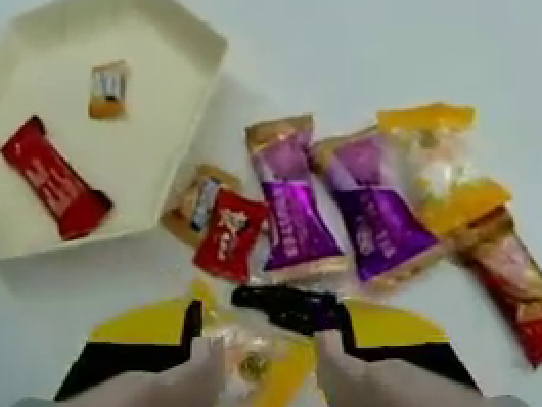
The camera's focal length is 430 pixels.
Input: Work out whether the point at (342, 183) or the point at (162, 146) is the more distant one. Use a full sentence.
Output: Checking the point at (342, 183) against the point at (162, 146), the farther from the camera turns out to be the point at (162, 146).
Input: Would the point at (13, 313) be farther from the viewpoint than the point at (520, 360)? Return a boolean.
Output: True
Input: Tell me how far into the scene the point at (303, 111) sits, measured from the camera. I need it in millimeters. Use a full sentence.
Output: The estimated depth of the point at (303, 111) from the camera is 245 mm.
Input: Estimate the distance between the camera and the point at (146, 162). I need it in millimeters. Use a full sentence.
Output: The point at (146, 162) lies at roughly 243 mm from the camera.
